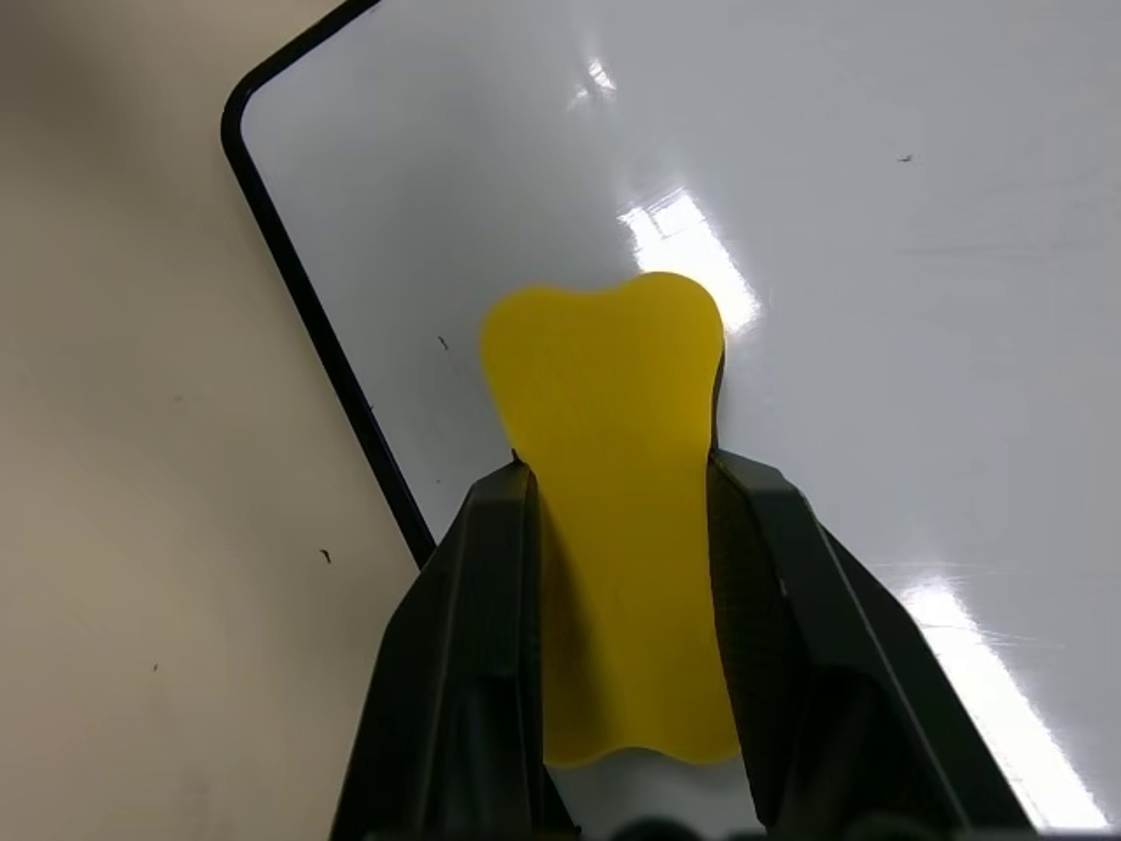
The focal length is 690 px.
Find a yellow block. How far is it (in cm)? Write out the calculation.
Pixel: (601, 377)
Edge pixels: (600, 293), (616, 748)
Size in the image = √((616 - 600)² + (748 - 293)²) = 455 px
True size ≈ 6.4 cm
Distance from the camera = focal length · true size / size in the image = 690 · 6.4 / 455 = 9.7 cm
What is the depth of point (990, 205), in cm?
10.9
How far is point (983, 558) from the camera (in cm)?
10.1
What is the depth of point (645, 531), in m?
0.094
